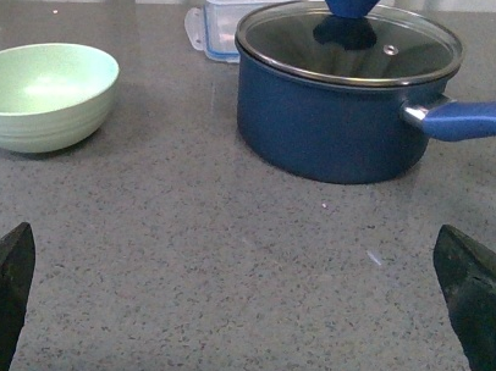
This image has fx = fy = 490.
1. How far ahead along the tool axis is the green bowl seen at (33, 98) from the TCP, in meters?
0.329 m in the pointing direction.
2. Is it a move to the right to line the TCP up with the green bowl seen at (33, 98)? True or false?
false
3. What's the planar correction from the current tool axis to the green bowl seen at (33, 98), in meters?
Go 0.150 m left and 0.133 m down.
